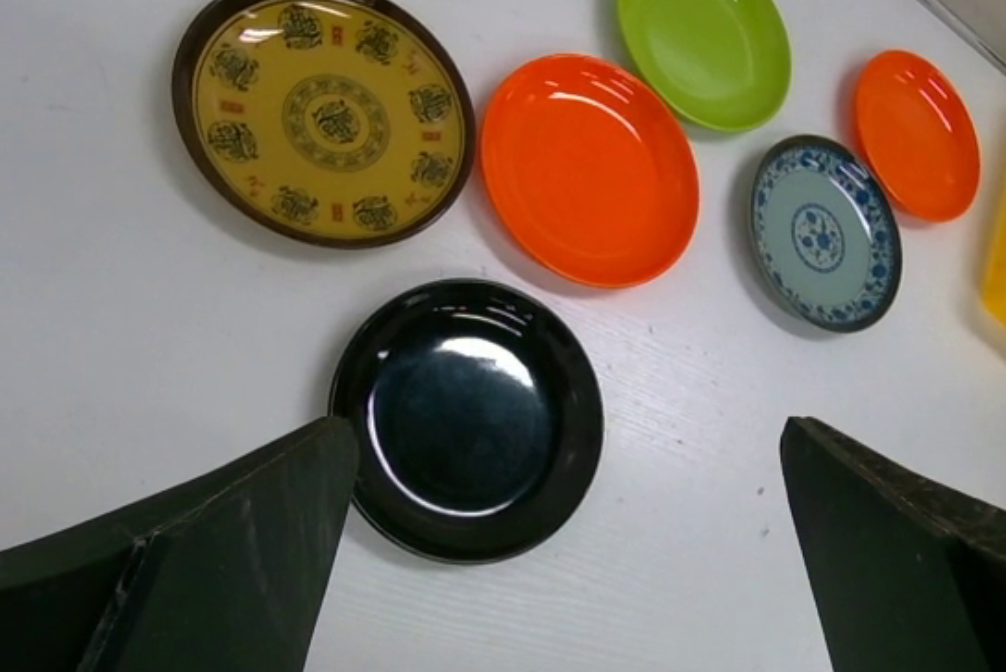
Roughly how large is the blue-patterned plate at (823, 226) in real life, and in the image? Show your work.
Actual span ≈ 14.8 cm
Edge pixels: (784, 140), (863, 326)
Span in pixels = sqrt((863 - 784)^2 + (326 - 140)^2) = 202 px
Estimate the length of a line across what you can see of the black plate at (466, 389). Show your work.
Actual span ≈ 14.9 cm
Edge pixels: (432, 283), (507, 556)
Span in pixels = sqrt((507 - 432)^2 + (556 - 283)^2) = 283 px
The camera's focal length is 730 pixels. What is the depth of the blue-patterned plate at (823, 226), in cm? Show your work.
Depth = focal length * actual span / span in pixels = 730 * 14.8 / 202 = 53.5 cm
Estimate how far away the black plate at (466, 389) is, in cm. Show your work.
Depth = focal length * actual span / span in pixels = 730 * 14.9 / 283 = 38.4 cm
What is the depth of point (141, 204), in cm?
33.7
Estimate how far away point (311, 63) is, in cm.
38.0
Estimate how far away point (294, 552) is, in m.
0.121
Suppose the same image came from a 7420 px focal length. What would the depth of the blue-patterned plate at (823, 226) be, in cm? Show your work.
Depth = focal length * actual span / span in pixels = 7420 * 14.8 / 202 = 543.6 cm
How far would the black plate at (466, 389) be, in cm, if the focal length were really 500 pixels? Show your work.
Depth = focal length * actual span / span in pixels = 500 * 14.9 / 283 = 26.3 cm
